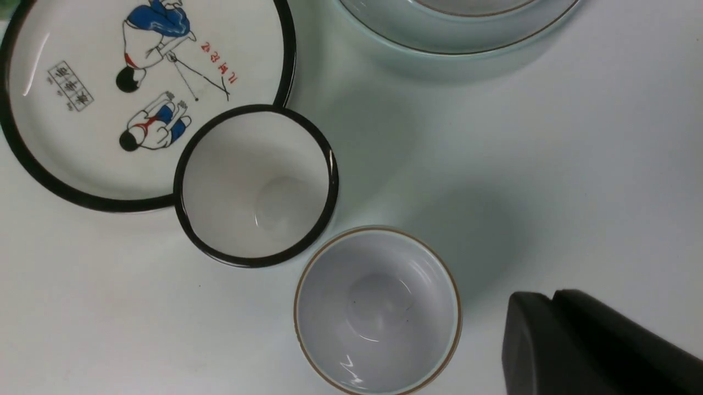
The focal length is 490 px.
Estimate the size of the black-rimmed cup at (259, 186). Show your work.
Actual size ≈ 7.7 cm
Edge pixels: (174, 186), (338, 186)
Size in pixels = 338 − 174 = 164 px
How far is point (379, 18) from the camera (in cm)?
31.0
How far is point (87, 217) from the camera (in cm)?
31.4
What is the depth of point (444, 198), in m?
0.298
